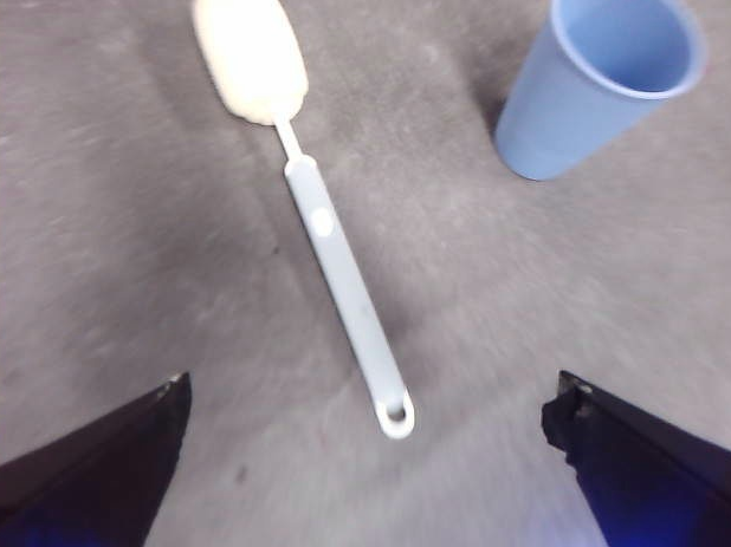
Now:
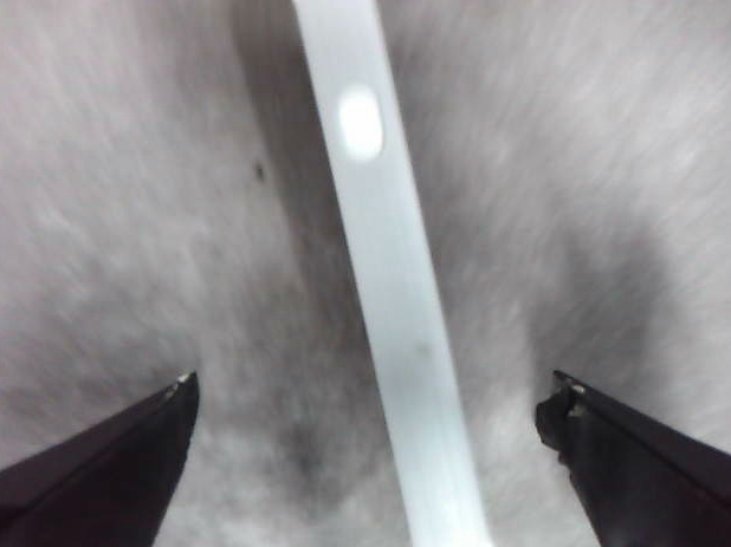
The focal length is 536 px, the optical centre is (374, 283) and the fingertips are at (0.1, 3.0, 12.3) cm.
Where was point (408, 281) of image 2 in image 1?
[353, 284]
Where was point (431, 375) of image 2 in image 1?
[369, 324]
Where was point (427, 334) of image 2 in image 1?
[364, 302]
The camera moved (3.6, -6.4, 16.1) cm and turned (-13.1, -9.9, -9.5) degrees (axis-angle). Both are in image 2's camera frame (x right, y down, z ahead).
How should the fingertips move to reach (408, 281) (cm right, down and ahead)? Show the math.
Match in image 1: (353, 284)
Lens distortion: small
Without the rotation = (353, 284) rotated by (13.1, 9.9, 9.5) degrees = (457, 163)
Parallax in y = 163 - 281 = -118 px
Pixels from centre = 163 - 283 = -120 px
Depth = (focal length * move down - pixels from centre * move ahead) / parallax = (536 * (-6.4) - (-120) * 16.1) / (-118) = (-3430.4 - (-1932)) / (-118) = -1498.4 / (-118) = 12.7 cm
Right of the camera = (x - centre x) * depth / focal length = (408 - 374) * 12.7 / 536 = 0.8 cm
Down from the camera = (y - centre y) * depth / focal length = (281 - 283) * 12.7 / 536 = 0.0 cm
From the fingertips = (right, down, depth) - fingertips = (0.8, 0.0, 12.7) - (0.1, 3.0, 12.3) = (0.7, -3.0, 0.4) cm
Between the fingers? no
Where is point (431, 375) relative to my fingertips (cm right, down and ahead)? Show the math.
Match in image 1: (369, 324)
Lens distortion: small
Without the rotation = (369, 324) rotated by (13.1, 9.9, 9.5) degrees = (466, 207)
Parallax in y = 207 - 375 = -168 px
Pixels from centre = 207 - 283 = -76 px
Depth = (focal length * move down - pixels from centre * move ahead) / parallax = (536 * (-6.4) - (-76) * 16.1) / (-168) = (-3430.4 - (-1223.6)) / (-168) = -2206.8 / (-168) = 13.1 cm
Right of the camera = (x - centre x) * depth / focal length = (431 - 374) * 13.1 / 536 = 1.4 cm
Down from the camera = (y - centre y) * depth / focal length = (375 - 283) * 13.1 / 536 = 2.2 cm
From the fingertips = (right, down, depth) - fingertips = (1.4, 2.2, 13.1) - (0.1, 3.0, 12.3) = (1.3, -0.8, 0.8) cm
Between the fingers? maybe
